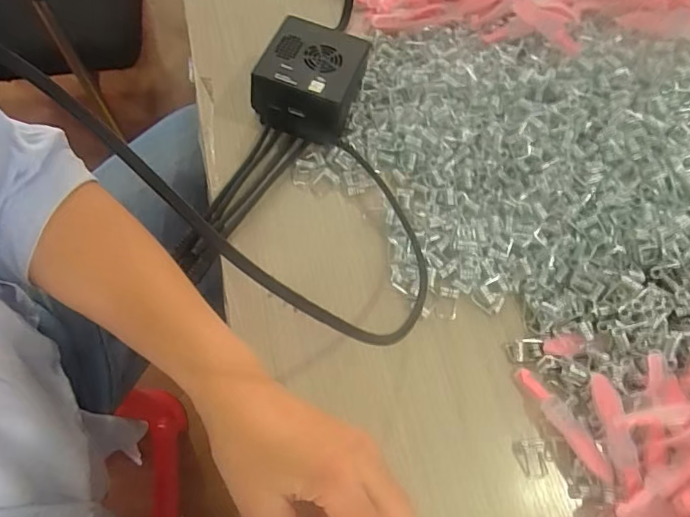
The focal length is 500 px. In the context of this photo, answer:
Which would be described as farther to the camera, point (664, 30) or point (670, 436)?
point (664, 30)

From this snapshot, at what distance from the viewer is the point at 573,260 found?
37.4 cm

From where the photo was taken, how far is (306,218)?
380mm

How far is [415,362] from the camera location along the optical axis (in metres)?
0.334

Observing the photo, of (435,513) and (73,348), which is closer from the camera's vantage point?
(435,513)

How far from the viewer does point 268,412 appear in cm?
24.7

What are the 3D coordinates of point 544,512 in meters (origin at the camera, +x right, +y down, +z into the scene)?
(0.119, 0.152, 0.302)

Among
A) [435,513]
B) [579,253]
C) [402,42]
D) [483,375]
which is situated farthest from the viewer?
[402,42]

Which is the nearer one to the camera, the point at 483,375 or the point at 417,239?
the point at 483,375

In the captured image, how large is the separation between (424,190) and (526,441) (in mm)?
194

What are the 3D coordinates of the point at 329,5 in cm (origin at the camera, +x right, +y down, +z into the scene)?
(-1.5, -24.0, 48.7)

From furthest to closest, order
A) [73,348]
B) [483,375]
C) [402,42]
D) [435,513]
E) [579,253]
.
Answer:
[402,42], [73,348], [579,253], [483,375], [435,513]

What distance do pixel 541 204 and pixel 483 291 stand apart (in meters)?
0.085

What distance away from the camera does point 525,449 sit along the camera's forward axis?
317mm

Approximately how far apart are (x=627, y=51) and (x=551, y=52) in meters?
0.062

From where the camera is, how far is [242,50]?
0.452m

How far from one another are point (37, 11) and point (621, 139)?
32.83 inches

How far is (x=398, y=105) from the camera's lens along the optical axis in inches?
16.69

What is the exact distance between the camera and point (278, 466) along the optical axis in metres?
0.233

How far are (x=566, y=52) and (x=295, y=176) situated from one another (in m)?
0.244

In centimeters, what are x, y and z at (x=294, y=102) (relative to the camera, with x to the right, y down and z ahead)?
(-3.9, -12.0, 38.9)

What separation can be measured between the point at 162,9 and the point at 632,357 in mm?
1732

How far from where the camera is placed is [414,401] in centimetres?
32.3
